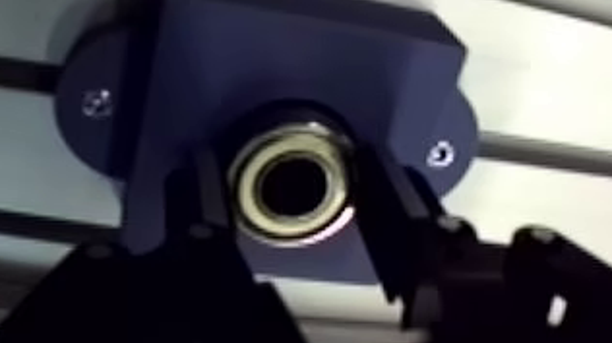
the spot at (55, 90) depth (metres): 0.181
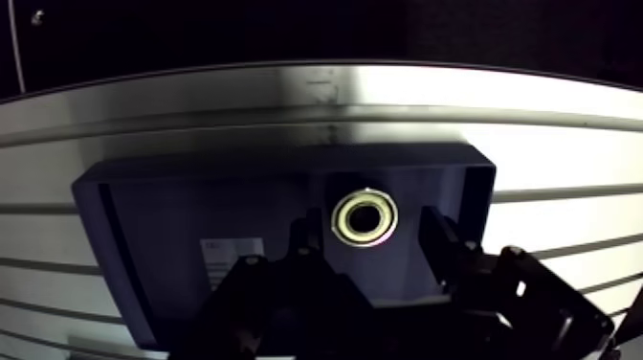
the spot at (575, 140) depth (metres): 0.183
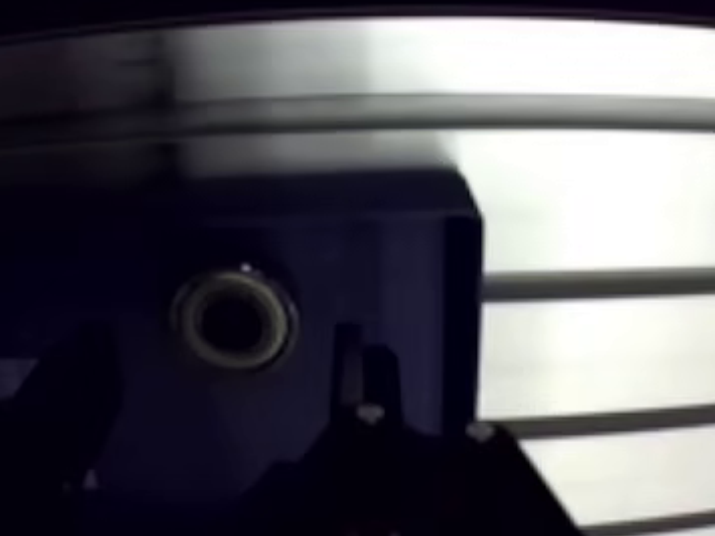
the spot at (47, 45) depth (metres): 0.181
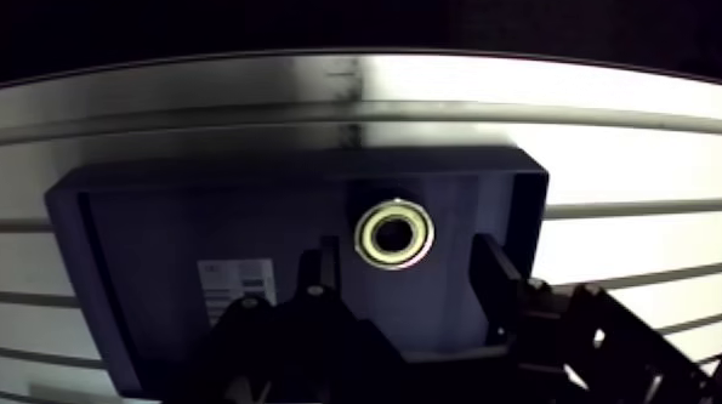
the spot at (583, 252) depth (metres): 0.234
